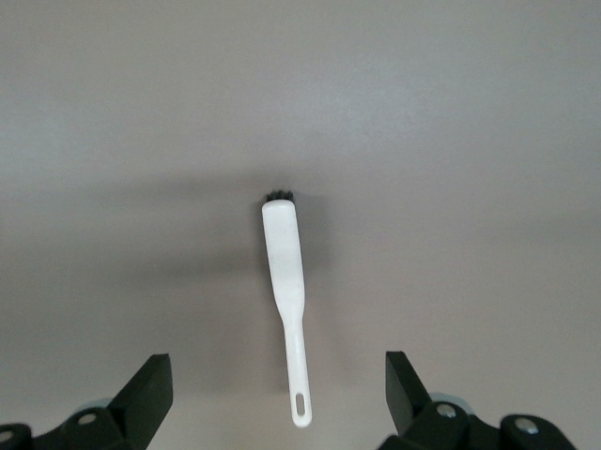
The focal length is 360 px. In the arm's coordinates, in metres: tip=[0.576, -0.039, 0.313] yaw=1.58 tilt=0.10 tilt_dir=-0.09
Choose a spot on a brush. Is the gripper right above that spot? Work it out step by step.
Brush: at (280, 225)
Where the gripper would land: (293, 228)
Gap right in the picture ≈ -0.015 m
Gap up in the picture ≈ 0.005 m
Picture right, in the arm's axes = (cos(yaw), sin(yaw)) = (cos(1.58), sin(1.58)) = (-0.009, 1.000)
Picture up, in the arm's axes = (-sin(yaw), cos(yaw)) = (-1.000, -0.009)
Move = gap right × picture right + gap up × picture up = -0.015 × (-0.009, 1.000) + 0.005 × (-1.000, -0.009) = (-0.005, -0.015) m
Target = tip + move = (0.576, -0.039) + (-0.005, -0.015) = (0.571, -0.054) m
Distance to move = √((-0.005)² + (-0.015)²) = 0.016 m
Lined up (within 0.02 m)? 0.016 < 0.02, so yes
